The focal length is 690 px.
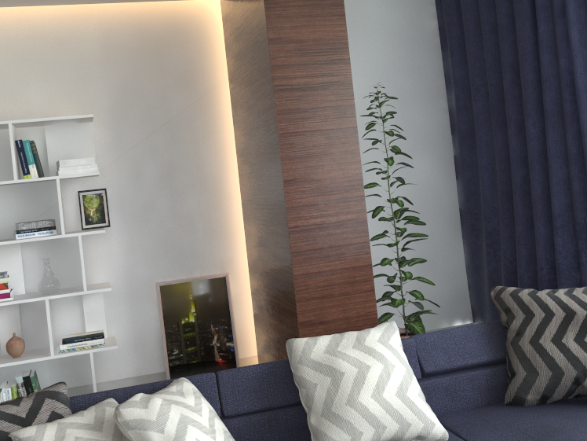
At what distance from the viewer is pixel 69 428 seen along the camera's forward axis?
2235mm

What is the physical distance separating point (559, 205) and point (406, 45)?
166cm

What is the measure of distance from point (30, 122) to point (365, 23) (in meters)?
2.40

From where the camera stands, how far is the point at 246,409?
8.64 ft

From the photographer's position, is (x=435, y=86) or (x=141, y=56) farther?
(x=435, y=86)

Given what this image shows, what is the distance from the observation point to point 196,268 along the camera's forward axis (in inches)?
186

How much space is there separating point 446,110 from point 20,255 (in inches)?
123

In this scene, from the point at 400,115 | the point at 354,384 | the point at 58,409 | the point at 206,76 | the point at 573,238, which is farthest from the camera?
the point at 400,115

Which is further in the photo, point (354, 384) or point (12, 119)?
point (12, 119)

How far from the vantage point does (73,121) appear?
431cm

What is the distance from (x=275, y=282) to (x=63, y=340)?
4.48ft

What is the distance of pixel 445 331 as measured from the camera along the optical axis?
117 inches

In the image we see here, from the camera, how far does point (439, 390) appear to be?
2853 mm

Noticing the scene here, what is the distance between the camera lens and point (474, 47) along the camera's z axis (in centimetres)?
467

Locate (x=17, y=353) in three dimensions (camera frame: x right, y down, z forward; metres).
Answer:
(-1.67, 0.80, 4.19)

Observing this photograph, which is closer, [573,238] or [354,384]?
[354,384]

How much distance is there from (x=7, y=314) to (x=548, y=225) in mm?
3375

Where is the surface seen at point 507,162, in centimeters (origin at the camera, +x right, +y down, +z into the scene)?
(138, -38, 455)

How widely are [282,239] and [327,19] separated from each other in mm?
1226

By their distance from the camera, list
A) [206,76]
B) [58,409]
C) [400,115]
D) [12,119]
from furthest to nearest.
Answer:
[400,115], [206,76], [12,119], [58,409]

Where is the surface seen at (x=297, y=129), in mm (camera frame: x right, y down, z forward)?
(23, -488, 3693)

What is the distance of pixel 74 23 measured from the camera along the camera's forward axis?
4431 millimetres

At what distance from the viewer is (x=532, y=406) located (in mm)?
2805
